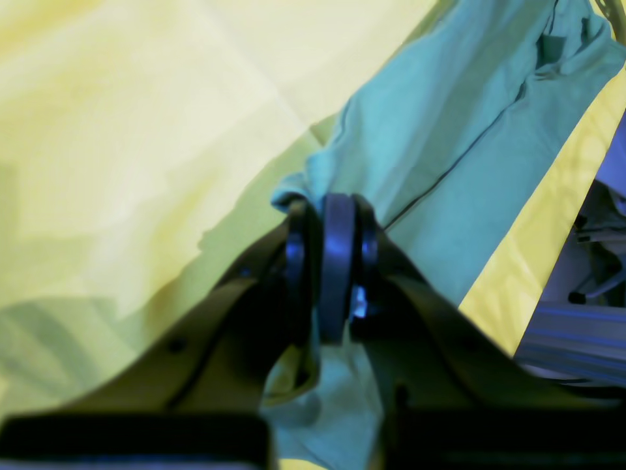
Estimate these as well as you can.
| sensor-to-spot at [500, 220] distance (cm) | 30.9 |
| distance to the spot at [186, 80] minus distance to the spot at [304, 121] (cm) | -3.1 |
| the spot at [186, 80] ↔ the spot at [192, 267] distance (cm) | 10.6 |
